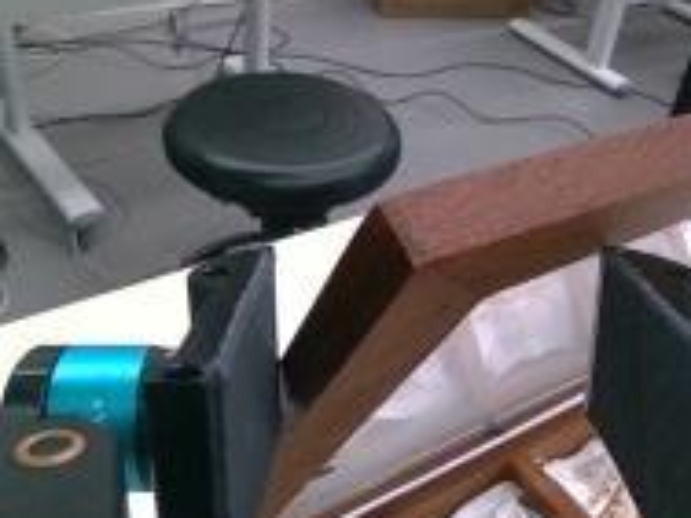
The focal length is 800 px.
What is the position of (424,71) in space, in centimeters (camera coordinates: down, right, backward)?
(-54.2, 23.1, -234.7)

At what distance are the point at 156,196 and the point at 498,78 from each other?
1123mm

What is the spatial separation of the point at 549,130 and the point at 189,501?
214.7 cm

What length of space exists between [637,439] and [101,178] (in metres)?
1.777

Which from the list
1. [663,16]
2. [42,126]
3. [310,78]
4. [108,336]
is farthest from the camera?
[663,16]

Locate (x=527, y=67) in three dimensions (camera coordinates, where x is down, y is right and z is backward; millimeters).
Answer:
(-576, 551, -2434)

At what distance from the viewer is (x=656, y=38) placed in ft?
9.007

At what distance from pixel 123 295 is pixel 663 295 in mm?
385

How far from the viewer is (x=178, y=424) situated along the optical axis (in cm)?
7.9

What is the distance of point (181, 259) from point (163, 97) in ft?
2.256

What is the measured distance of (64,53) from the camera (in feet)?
7.372

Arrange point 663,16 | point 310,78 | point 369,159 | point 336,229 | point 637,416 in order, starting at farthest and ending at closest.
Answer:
1. point 663,16
2. point 310,78
3. point 369,159
4. point 336,229
5. point 637,416

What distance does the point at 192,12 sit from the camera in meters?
2.553

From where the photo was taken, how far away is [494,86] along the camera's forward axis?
231.5cm

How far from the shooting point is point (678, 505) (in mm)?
83

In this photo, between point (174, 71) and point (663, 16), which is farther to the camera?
point (663, 16)

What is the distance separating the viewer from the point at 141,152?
186.4cm

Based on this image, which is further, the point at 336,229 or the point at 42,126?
the point at 42,126

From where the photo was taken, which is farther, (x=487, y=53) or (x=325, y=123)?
(x=487, y=53)

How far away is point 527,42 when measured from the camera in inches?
101.94

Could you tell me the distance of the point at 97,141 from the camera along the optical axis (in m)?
1.886

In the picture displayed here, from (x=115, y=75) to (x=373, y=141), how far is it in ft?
4.393

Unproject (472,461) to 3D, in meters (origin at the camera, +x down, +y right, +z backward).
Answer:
(0.071, 0.045, -0.276)
